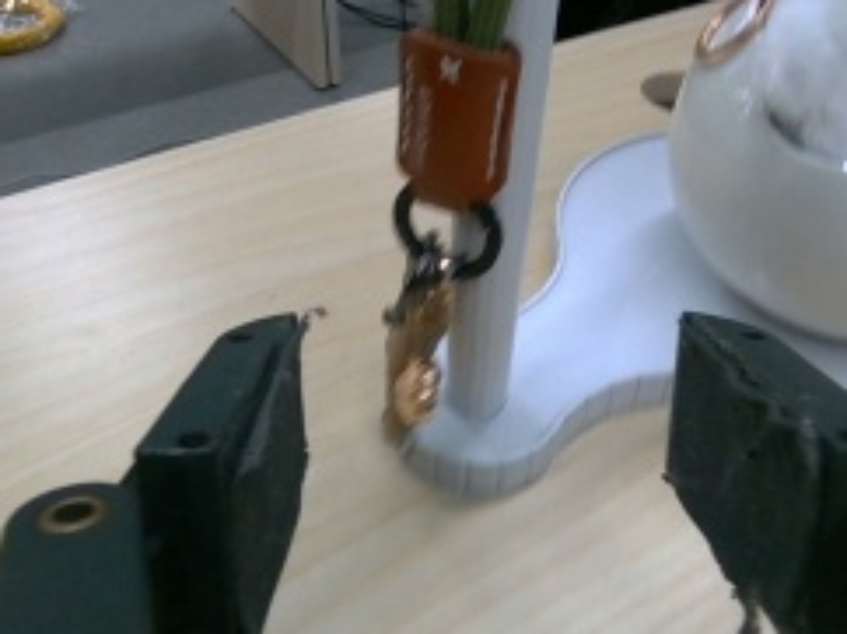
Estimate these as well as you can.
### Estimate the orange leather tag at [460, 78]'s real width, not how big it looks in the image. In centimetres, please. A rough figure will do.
Around 2 centimetres across.

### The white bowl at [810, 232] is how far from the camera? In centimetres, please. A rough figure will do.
The white bowl at [810, 232] sits about 22 centimetres away.

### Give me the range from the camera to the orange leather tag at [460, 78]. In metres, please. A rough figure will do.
Depth: 0.15 metres.

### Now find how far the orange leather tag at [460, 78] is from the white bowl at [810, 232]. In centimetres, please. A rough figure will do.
Around 13 centimetres, point to point.

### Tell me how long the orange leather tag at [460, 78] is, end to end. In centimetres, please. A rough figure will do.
It measures roughly 4 centimetres.

